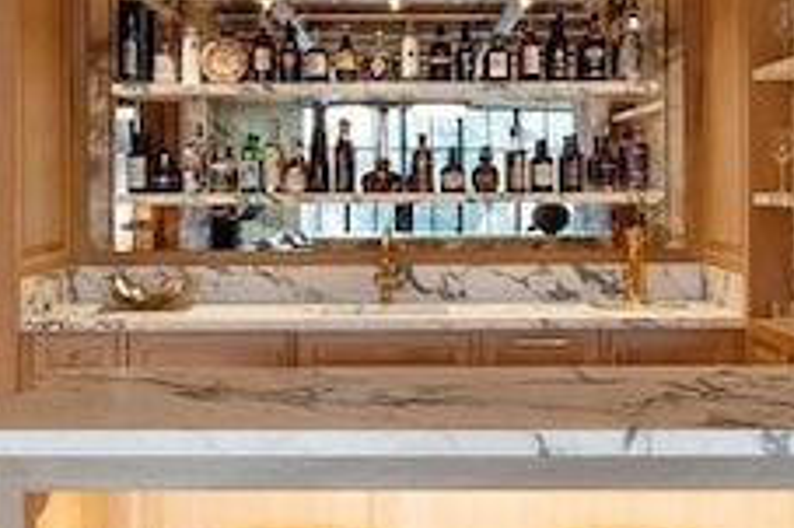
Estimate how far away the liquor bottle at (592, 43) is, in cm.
506.6
